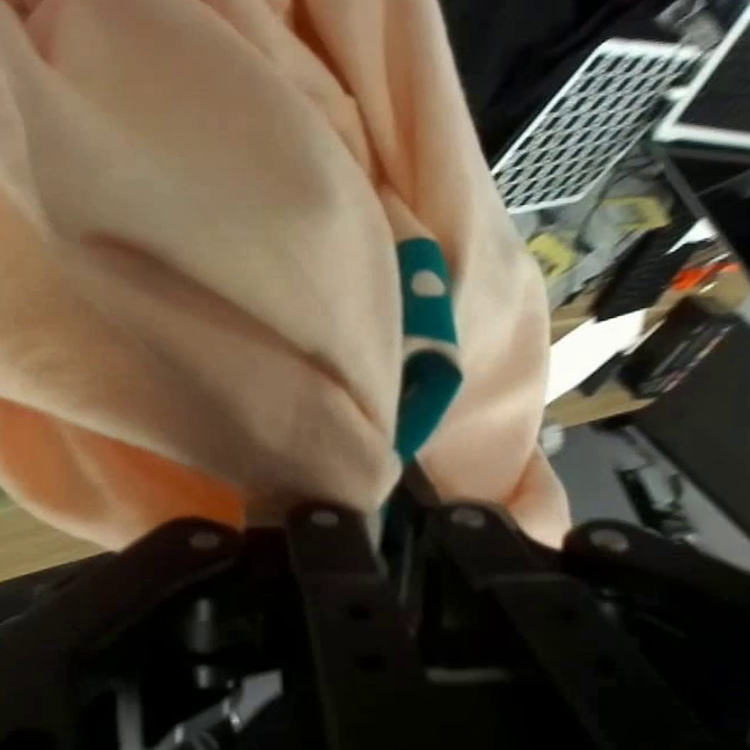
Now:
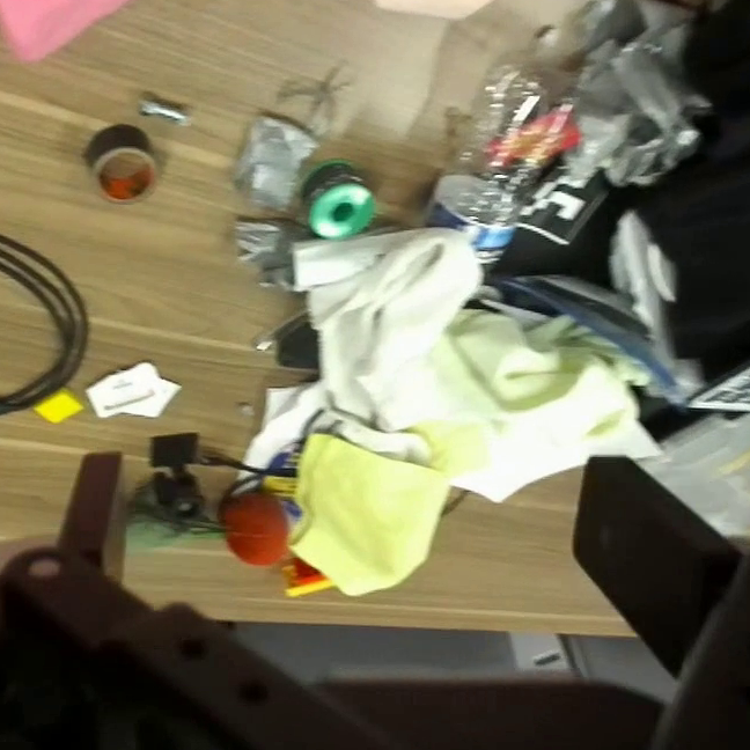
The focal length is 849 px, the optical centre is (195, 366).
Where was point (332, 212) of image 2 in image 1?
hidden
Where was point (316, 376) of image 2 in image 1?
hidden
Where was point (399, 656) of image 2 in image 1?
hidden
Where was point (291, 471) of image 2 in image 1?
hidden
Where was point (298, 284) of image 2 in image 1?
hidden
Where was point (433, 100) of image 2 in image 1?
hidden
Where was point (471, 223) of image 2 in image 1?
hidden
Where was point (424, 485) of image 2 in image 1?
hidden
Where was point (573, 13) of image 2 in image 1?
out of view
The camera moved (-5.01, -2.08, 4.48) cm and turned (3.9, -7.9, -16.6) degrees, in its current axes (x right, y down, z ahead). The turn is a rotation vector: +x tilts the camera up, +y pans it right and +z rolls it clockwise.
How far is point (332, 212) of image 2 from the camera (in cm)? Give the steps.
In image 1: hidden, so can't triangulate
Estimated depth ~ 61.4 cm
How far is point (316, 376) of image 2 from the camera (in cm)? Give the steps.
In image 1: hidden, so can't triangulate
Estimated depth ~ 79.9 cm
